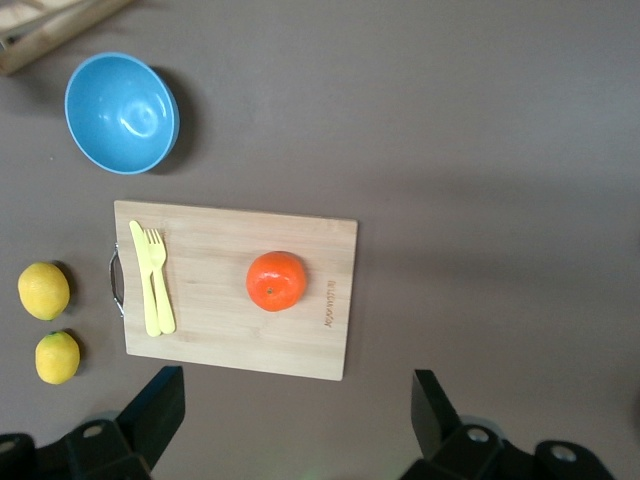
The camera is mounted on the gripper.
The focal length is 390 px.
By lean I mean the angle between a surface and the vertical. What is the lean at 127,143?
65 degrees.

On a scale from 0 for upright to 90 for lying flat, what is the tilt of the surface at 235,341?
89 degrees.

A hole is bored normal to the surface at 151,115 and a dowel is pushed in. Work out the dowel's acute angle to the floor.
83 degrees.

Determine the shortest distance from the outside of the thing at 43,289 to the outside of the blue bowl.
178 millimeters.

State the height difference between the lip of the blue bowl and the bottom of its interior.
37 millimeters.

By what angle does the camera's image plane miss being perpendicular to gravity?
16 degrees.

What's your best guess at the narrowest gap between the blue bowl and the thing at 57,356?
278 millimeters.

